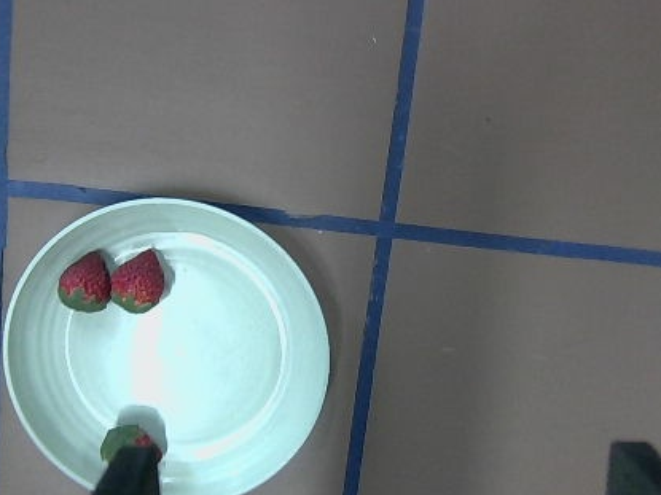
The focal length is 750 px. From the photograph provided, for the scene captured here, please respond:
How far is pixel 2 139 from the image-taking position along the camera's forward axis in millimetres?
452

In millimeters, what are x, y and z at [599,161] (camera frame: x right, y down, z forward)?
(166, -53, 462)

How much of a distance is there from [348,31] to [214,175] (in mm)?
118

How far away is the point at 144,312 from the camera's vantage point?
447 millimetres

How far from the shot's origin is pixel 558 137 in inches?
18.08

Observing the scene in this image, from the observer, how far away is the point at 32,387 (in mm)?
456

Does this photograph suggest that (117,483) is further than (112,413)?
No

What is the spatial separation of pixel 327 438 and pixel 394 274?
11.8cm

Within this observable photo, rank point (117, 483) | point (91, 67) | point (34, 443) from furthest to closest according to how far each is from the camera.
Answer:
1. point (34, 443)
2. point (91, 67)
3. point (117, 483)

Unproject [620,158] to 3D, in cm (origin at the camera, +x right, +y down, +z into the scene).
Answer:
(17.9, -5.5, 46.2)

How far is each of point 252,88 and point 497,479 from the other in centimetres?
30.0

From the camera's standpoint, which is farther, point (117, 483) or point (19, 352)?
point (19, 352)

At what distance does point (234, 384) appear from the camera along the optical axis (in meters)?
0.472

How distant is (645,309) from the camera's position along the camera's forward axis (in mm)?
477

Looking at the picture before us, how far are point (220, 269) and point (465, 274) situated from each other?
154mm

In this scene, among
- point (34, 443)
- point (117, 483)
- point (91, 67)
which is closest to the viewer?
point (117, 483)

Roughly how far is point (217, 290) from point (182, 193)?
0.209ft

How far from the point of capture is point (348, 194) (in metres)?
0.462

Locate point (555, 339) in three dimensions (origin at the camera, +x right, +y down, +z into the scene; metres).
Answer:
(0.145, 0.060, 0.478)

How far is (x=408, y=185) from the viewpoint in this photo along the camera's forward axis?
461mm

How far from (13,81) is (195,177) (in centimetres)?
12.0

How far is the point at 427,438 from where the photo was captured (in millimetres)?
487
